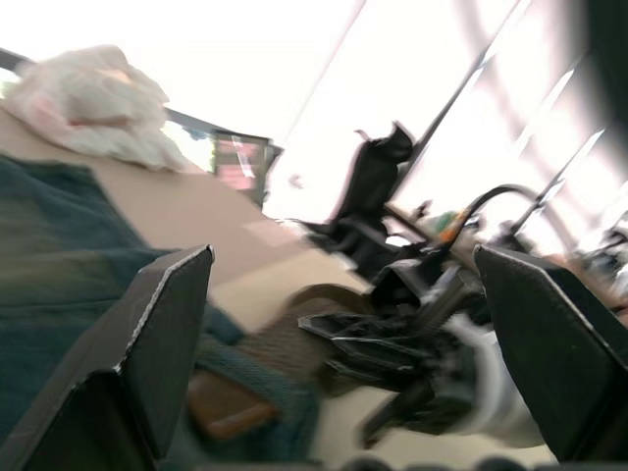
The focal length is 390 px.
Depth to the surface at x=220, y=150, please. Give it in cm. Answer in a sentence.
The depth is 86.8 cm.
Check which of the surface at x=209, y=136 and the surface at x=267, y=145 is farther from the camera. Answer in a sentence.
The surface at x=267, y=145 is the more distant one.
camera to the surface at x=494, y=272 distance pls
Give it in cm. Answer in a sentence.
It's about 9.4 cm away.
checking depth order, the surface at x=199, y=274 or the surface at x=400, y=313 nearer the camera? Answer in a sentence.
The surface at x=199, y=274 is closer to the camera.
